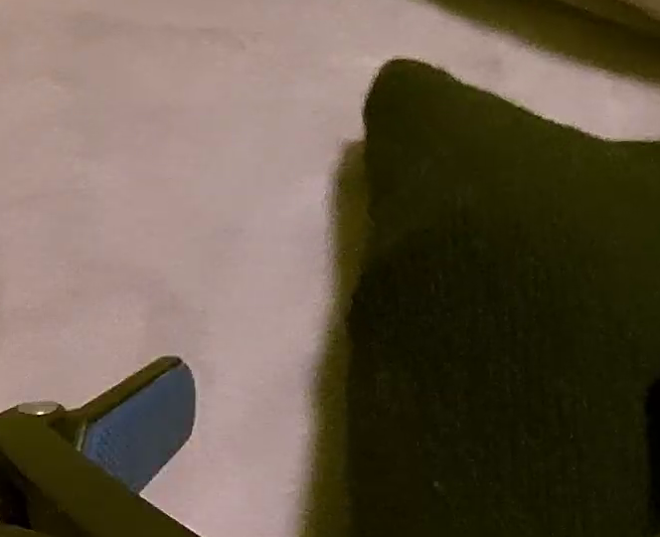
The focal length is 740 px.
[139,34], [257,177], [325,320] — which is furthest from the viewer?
[139,34]

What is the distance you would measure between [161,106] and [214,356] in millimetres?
137

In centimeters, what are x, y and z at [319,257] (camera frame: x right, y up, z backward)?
(-0.4, 0.4, -27.2)

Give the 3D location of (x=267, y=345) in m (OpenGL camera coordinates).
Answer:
(-0.020, -0.025, -0.242)

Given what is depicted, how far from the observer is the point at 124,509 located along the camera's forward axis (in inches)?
3.09

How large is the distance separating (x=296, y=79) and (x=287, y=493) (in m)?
0.213

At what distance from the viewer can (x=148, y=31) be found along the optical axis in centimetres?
36.7

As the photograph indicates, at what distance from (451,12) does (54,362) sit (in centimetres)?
31.7

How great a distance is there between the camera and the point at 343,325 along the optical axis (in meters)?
0.251

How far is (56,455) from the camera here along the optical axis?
0.291 ft

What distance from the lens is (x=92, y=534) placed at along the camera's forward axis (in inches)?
2.92

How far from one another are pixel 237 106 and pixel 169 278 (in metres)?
0.109

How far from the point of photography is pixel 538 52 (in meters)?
0.408

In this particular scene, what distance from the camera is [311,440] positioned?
0.721ft

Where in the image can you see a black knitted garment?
[523,283]

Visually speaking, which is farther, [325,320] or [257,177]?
[257,177]

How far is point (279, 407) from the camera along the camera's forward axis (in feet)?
0.742

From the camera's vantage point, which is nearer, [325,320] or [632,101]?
[325,320]
